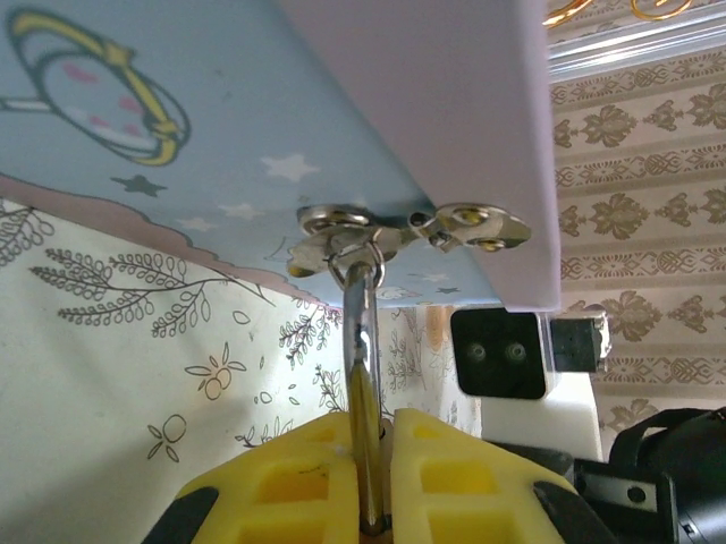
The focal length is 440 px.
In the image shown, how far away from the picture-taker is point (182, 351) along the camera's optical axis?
0.307 ft

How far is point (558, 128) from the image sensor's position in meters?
0.68

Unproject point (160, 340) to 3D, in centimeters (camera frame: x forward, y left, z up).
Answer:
(8.9, 4.2, -1.4)

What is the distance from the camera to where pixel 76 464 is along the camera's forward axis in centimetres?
7.2

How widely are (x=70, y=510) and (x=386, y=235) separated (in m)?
0.07

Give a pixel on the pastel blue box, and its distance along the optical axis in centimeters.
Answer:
[171, 126], 4.8 centimeters

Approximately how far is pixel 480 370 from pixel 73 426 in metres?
0.16

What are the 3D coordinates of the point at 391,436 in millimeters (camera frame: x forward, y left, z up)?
(80, -5, -30)

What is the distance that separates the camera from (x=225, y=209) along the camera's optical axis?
67 millimetres

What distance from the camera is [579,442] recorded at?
182mm

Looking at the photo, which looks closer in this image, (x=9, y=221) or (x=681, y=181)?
(x=9, y=221)

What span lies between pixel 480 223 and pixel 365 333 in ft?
0.07

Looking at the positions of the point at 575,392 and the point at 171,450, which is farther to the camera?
the point at 575,392

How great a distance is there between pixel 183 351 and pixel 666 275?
652mm

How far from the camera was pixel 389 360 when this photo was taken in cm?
20.4

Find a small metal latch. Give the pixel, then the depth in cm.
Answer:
[353, 239], 6.9 cm

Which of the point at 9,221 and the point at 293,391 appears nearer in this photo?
the point at 9,221

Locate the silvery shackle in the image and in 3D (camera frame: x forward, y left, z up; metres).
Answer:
[360, 306], at (0.066, 0.001, -0.005)

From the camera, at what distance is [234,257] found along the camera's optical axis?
94 millimetres

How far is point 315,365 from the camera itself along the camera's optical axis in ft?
0.47
